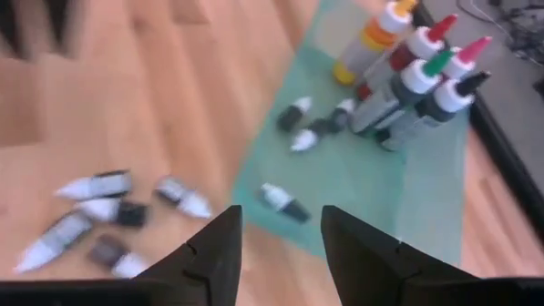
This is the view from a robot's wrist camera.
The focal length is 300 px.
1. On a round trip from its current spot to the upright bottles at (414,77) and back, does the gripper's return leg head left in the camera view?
Yes
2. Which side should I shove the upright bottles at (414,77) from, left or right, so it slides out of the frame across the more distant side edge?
Right
